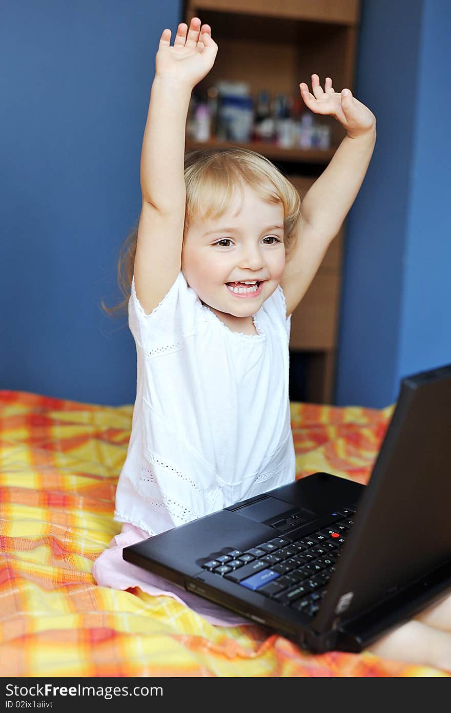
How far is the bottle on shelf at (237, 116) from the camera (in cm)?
243.2
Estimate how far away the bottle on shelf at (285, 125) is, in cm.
244.5
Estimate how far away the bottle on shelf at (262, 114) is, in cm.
245.9
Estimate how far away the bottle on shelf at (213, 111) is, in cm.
243.6
